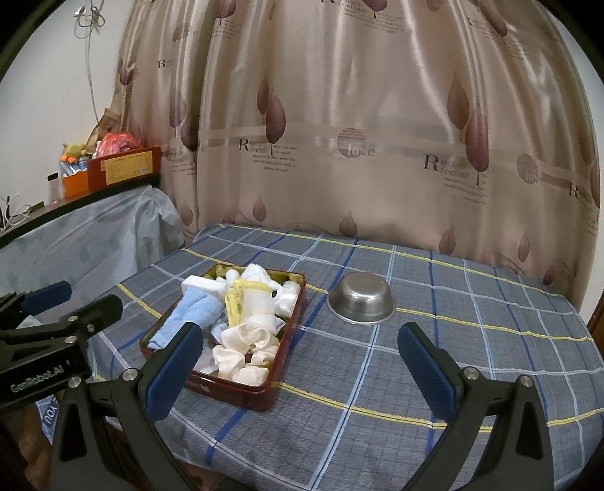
If I'm looking through this camera, how far away is the yellow-and-white folded cloth near (245, 306)?
a. 19.2 cm
b. 41.3 cm
c. 28.2 cm
c
Let me know the depth of the grey-blue plaid tablecloth near (471, 340).
a. 29.2 cm
b. 14.5 cm
a
closer to camera: the upturned stainless-steel bowl near (360, 300) or the rolled light-blue towel near (192, 315)?
a. the upturned stainless-steel bowl
b. the rolled light-blue towel
b
How far off is the red rectangular metal tin near (241, 395) from whoever took this picture?
a. 9.2 cm
b. 20.0 cm
b
Estimate, in the real 3D scene, the distance from the grey-blue plaid tablecloth near (471, 340) to the yellow-and-white folded cloth near (245, 306).
a. 36.1 cm
b. 62.0 cm
a
How far from the white foam block near (201, 284) is the upturned stainless-steel bowl near (360, 300)?
a. 24.4 cm
b. 46.1 cm
c. 12.9 cm
d. 86.9 cm
a
am i right that the beige leaf-print curtain near (359, 132) is further from camera than the white foam block near (201, 284)
a. Yes
b. No
a
